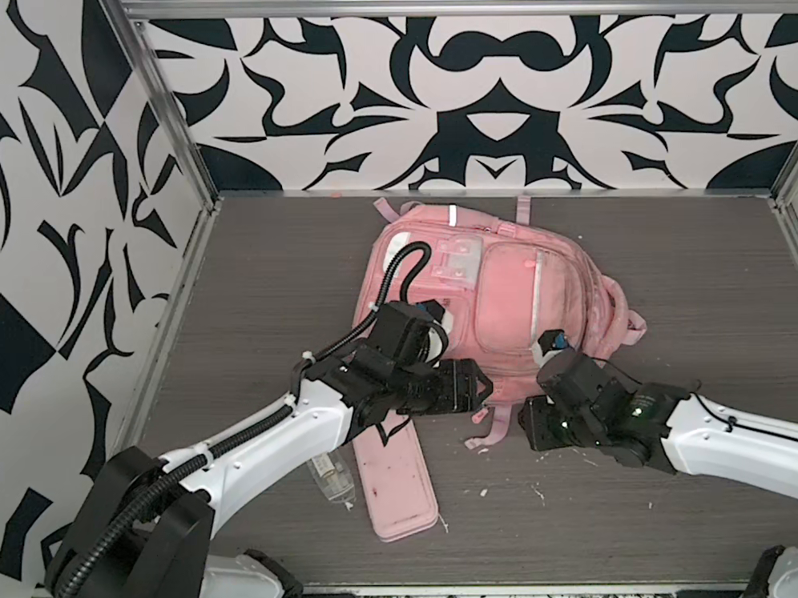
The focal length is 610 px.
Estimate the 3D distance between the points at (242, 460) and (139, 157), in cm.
76.0
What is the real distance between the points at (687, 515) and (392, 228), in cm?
65.8
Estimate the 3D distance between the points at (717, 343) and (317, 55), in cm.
84.5
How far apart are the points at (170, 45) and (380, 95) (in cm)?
36.1
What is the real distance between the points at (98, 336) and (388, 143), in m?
0.594
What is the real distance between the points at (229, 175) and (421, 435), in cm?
69.7
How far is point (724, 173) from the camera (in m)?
1.254
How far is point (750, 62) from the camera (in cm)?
106.8
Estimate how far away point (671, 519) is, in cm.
84.9
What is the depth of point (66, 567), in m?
0.434
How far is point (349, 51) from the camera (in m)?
1.044
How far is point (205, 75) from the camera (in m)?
1.060
